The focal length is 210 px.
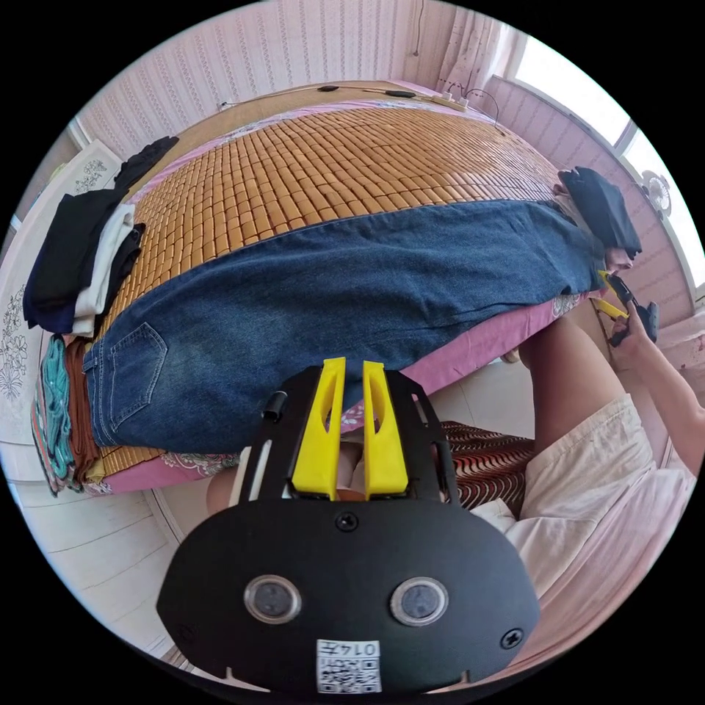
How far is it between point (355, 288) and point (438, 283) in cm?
9.6

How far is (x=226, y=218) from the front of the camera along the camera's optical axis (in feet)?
0.87

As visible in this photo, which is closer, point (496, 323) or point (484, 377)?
point (496, 323)

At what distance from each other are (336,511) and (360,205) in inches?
13.93

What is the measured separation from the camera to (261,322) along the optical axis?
19.6 cm

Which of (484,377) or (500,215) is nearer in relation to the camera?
(500,215)

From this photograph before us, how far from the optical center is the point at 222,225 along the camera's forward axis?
25.9 centimetres

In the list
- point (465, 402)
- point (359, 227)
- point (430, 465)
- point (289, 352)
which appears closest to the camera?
point (430, 465)

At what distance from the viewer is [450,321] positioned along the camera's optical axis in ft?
0.69

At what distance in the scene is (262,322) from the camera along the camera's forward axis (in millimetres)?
196

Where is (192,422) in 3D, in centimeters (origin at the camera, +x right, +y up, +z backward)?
(-16.5, -6.4, -16.5)

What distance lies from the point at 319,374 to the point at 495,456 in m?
0.36

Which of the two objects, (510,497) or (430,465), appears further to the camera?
(510,497)

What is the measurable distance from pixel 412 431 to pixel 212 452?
217mm

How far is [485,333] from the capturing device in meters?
0.23

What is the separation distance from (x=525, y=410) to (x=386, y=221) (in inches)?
37.68

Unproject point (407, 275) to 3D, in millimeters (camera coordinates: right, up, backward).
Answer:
(60, 95, -219)

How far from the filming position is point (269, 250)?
23.0 centimetres

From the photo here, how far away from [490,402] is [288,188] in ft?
3.10

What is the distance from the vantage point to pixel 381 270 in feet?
0.72

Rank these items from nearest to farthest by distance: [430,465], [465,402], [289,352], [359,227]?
[430,465], [289,352], [359,227], [465,402]

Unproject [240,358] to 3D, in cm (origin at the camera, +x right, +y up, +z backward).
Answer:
(-11.3, 0.1, -18.6)

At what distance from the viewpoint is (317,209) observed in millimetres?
262
